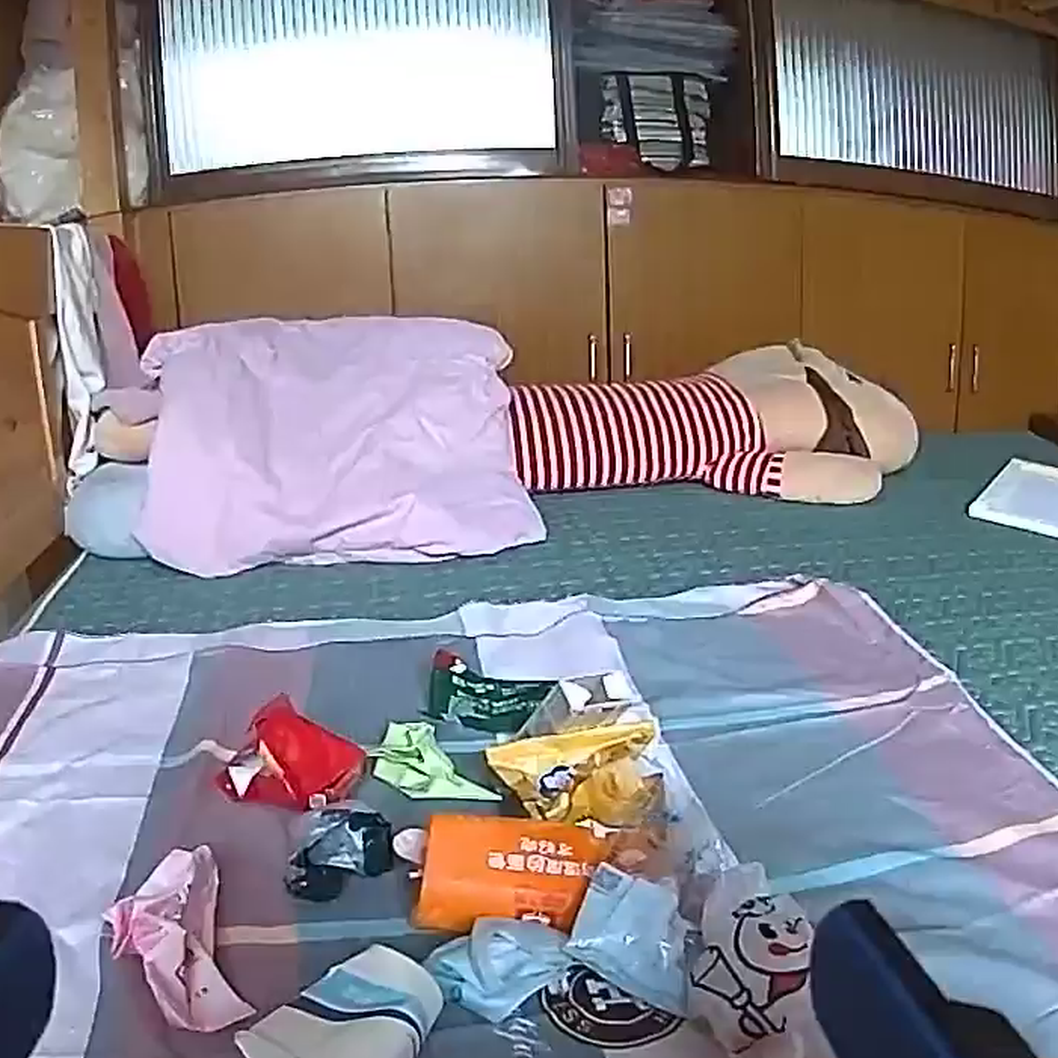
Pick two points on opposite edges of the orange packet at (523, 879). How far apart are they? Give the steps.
True size ≈ 9.6 cm
Endpoints: (418, 869), (587, 886)
Apparent size = √((587 - 418)² + (886 - 869)²) = 170 px
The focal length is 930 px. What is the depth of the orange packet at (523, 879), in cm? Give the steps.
Distance from the camera = focal length × true size / apparent size = 930 × 9.6 / 170 = 52.5 cm
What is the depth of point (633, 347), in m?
1.58
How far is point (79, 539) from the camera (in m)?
1.17
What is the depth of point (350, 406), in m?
1.17
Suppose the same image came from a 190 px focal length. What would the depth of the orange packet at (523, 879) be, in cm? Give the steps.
Distance from the camera = focal length × true size / apparent size = 190 × 9.6 / 170 = 10.7 cm
